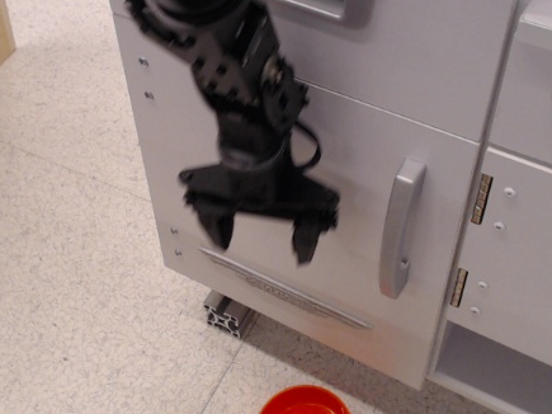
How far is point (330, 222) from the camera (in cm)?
48.7
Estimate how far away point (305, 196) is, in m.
0.476
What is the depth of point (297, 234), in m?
0.490
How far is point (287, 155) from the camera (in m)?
0.491
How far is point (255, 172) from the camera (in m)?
0.438
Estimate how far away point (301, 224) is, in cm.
48.5
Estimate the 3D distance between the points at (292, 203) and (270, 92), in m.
0.107
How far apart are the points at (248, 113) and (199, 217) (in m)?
0.112
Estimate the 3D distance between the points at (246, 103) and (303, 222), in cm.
9.9
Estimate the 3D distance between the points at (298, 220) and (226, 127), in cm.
9.3
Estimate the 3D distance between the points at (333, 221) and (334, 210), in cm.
0.8
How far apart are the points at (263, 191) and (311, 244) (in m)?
0.056
